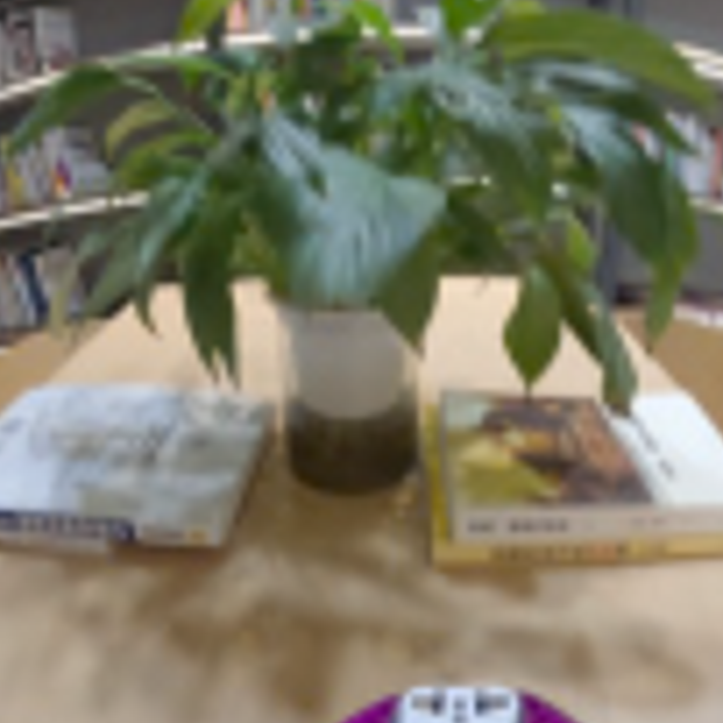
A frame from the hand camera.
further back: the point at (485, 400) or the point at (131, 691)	The point at (485, 400)
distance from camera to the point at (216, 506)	37 cm
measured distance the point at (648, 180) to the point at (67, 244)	214 cm
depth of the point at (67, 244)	199 cm
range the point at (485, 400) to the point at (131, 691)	32 cm
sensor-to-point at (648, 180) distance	22 cm
